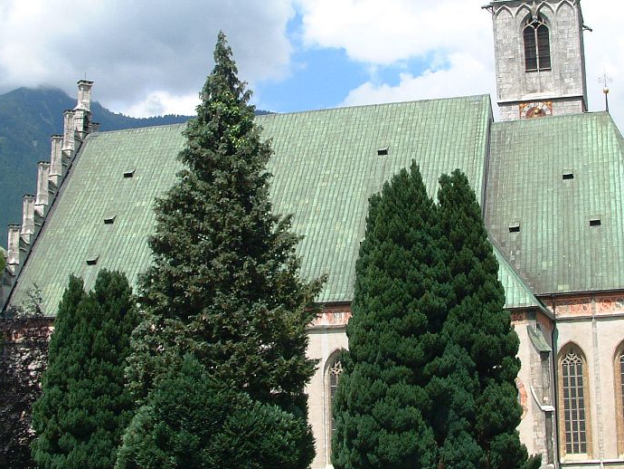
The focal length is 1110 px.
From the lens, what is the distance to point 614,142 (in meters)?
52.4

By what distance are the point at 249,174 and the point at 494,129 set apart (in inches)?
1221

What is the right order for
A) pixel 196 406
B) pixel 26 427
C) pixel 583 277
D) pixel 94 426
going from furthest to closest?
pixel 583 277 → pixel 26 427 → pixel 94 426 → pixel 196 406

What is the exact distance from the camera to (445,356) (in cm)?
2968

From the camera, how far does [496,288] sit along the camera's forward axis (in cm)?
3101

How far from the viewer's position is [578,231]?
50.3 metres

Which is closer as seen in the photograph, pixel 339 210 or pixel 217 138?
pixel 217 138

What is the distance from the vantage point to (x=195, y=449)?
951 inches

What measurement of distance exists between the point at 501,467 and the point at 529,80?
4197 cm

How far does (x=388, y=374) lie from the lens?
2890 centimetres

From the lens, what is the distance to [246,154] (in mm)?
27027

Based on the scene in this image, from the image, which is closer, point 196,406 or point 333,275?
point 196,406

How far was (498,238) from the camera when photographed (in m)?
51.3

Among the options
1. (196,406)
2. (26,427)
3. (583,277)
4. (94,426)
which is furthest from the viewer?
(583,277)

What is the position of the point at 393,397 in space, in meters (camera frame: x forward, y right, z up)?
(28.62, 2.11, -4.17)

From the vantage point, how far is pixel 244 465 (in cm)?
2432

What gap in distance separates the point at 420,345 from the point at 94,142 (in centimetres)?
3636

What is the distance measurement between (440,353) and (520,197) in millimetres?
23782

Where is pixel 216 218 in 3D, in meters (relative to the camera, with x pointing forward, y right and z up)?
(26.17, -2.22, 0.37)

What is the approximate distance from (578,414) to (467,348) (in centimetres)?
2035

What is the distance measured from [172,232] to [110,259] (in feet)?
95.9

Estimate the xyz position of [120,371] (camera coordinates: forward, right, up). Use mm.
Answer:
(29402, -4950, -3552)

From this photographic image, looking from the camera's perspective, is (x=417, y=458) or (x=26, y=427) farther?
(x=26, y=427)
